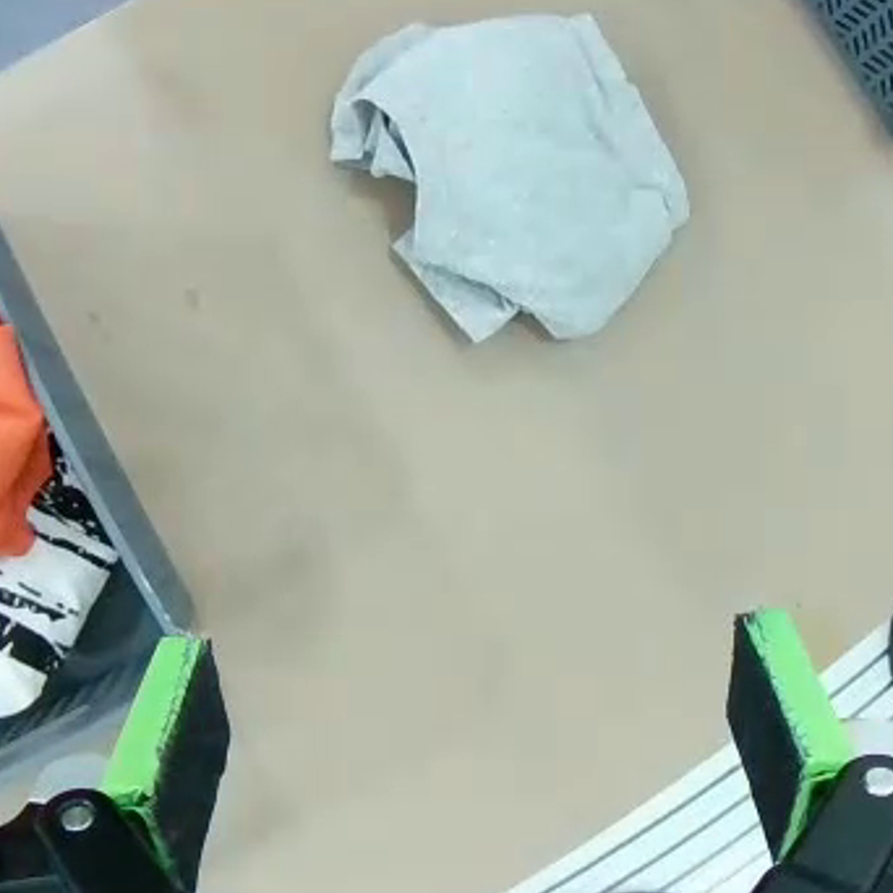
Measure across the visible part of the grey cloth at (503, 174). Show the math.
Physical size ≈ 17.2 cm
Edges: (394, 249), (632, 88)
Apparent size = √((632 − 394)² + (249 − 88)²) = 287 px
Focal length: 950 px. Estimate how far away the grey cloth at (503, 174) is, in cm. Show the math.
Depth = focal length × physical size ÷ apparent size = 950 × 17.2 ÷ 287 = 56.9 cm
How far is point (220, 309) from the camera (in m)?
0.532
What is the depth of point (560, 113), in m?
0.529
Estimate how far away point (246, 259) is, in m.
0.538
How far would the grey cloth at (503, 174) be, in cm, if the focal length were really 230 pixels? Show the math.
Depth = focal length × physical size ÷ apparent size = 230 × 17.2 ÷ 287 = 13.8 cm
